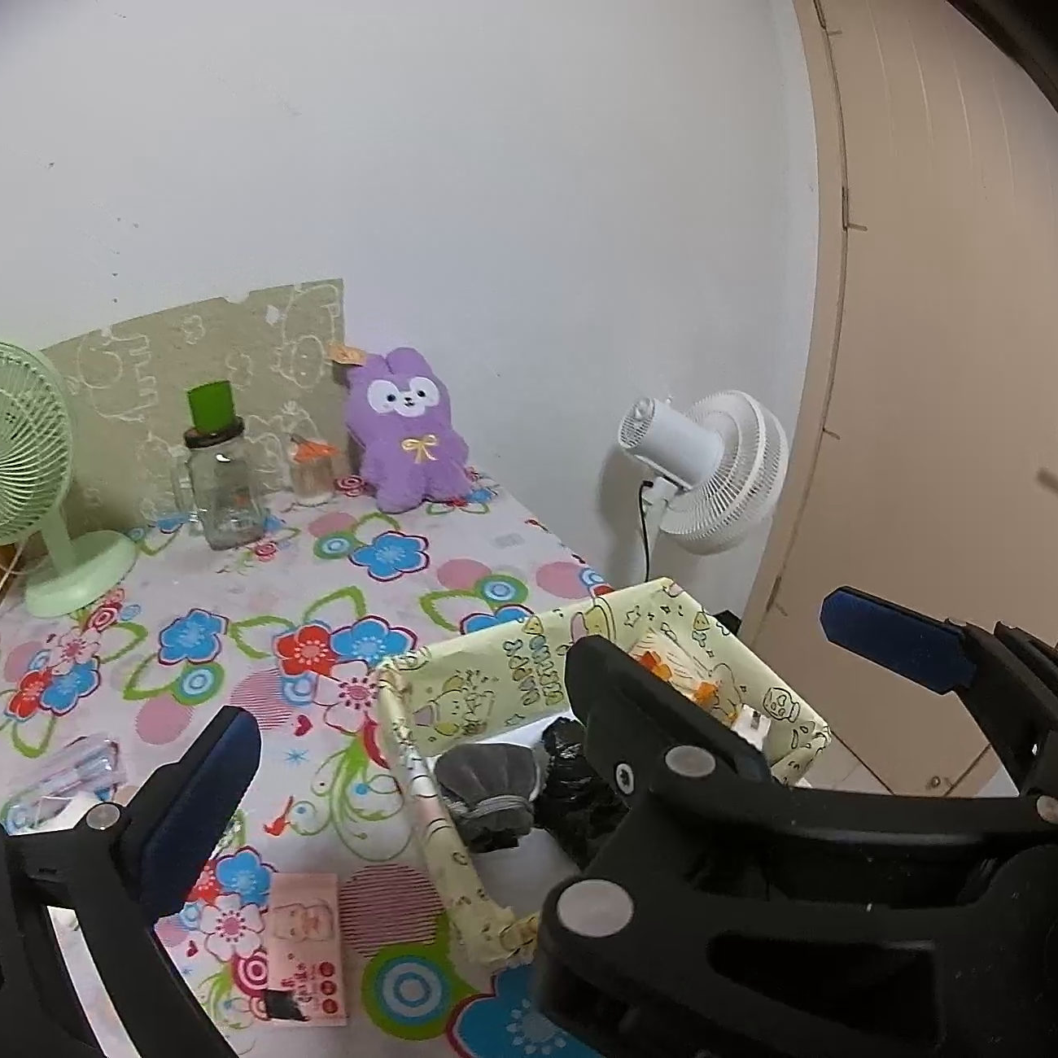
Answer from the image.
[request] If you stood facing the lens, would the green lid located at [212, 407] be on your right compared to the grey soft pouch located at [487, 782]?
[reply] yes
[request] Which wording, farther from or closer to, turns 'the grey soft pouch located at [487, 782] is ___ the lens than the small orange-lidded jar located at [312, 469]' into an incorrect statement?
[reply] farther from
[request] Want the green lid located at [212, 407] closer to the image centre? Push it from which side, left or right?
[reply] left
[request] If I add a logo on one half, which half keeps it off the pink packet located at [304, 945], left or right?
[reply] right
[request] Would the small orange-lidded jar located at [312, 469] be in the half of this photo touching the neighbouring image if the neighbour went on the right?
[reply] no
[request] Suppose a laser rangefinder on the camera measures both. Which reflection returns later, the pink packet located at [304, 945] or the green lid located at [212, 407]?
[reply] the green lid
